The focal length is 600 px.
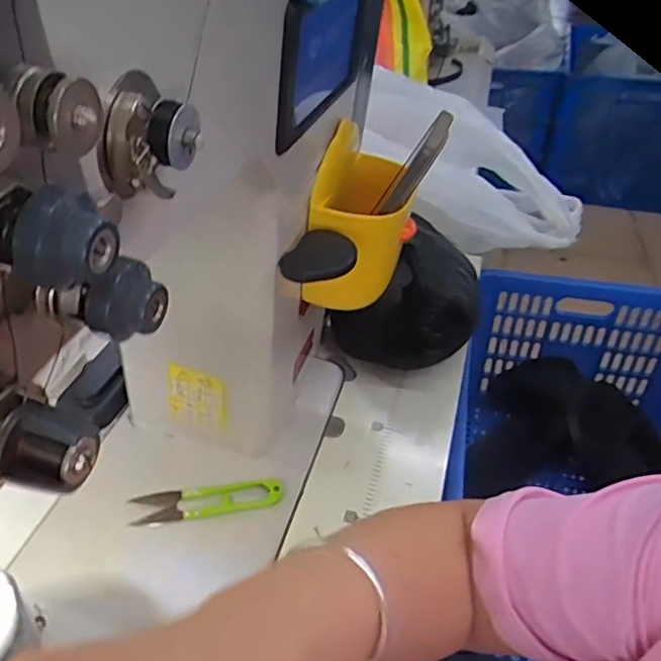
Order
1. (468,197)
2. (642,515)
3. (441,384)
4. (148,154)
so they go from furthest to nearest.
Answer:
(468,197) > (441,384) > (642,515) > (148,154)

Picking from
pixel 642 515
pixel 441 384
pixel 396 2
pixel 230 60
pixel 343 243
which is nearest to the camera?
pixel 642 515

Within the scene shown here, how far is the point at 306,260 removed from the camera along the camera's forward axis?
40.0 cm

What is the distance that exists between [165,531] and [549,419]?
78.6cm

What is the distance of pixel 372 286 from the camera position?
0.498 meters

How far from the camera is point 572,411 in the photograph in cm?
104.3

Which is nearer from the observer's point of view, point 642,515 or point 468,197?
point 642,515

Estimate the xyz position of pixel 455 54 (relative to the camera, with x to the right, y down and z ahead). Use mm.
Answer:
(285, -632, 1377)

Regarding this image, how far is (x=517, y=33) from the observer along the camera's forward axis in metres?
1.783

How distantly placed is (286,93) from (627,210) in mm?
2084

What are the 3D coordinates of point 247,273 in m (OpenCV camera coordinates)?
(-0.056, -0.038, 0.401)

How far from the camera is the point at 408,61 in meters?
1.093

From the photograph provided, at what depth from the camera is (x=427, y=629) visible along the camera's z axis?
12.58 inches

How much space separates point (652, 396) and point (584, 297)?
0.248 metres

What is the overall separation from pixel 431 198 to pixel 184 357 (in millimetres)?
386

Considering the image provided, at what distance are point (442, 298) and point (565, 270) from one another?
167.5cm

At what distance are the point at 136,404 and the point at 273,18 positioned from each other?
35.4cm

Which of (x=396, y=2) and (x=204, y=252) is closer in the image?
(x=204, y=252)

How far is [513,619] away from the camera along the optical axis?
31.0 cm

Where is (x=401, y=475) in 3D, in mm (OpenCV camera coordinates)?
(63, 127, 528)

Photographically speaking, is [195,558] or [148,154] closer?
[148,154]

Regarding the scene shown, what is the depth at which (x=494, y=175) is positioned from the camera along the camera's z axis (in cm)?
77.8

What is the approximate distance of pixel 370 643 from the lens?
0.861 ft
